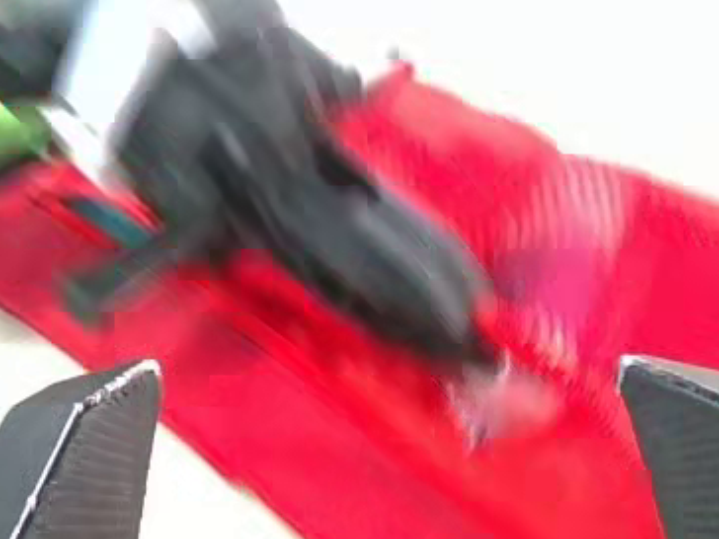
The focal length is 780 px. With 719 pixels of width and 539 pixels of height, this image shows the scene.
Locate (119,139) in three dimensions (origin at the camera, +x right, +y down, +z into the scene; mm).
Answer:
(-63, -34, 200)

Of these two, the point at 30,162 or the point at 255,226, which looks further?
the point at 30,162

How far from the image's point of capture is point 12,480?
0.063 metres

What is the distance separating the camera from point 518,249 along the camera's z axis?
250 millimetres

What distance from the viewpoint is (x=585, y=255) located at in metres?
0.245

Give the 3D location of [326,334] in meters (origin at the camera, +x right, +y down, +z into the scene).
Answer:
(-0.010, 0.020, 0.237)

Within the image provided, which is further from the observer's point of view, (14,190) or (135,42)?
(14,190)

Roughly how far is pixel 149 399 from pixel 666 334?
17.5cm

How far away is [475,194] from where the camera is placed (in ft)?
0.878

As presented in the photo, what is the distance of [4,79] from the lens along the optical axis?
216 millimetres

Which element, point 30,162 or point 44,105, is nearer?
point 44,105

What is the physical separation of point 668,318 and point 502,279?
50 millimetres

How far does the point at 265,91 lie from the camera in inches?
7.68

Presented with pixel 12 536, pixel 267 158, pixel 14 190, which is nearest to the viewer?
pixel 12 536

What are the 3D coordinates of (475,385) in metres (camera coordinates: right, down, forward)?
(0.032, 0.032, 0.213)

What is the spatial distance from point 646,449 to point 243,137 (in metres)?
0.129

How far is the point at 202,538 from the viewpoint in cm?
20.0

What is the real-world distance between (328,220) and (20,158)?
0.183 meters

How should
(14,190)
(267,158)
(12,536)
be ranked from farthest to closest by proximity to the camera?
(14,190) → (267,158) → (12,536)

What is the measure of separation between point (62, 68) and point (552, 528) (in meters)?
0.178

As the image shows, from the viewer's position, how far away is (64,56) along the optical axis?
21.0 cm

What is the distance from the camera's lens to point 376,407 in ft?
0.725

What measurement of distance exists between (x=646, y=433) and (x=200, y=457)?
15.1cm
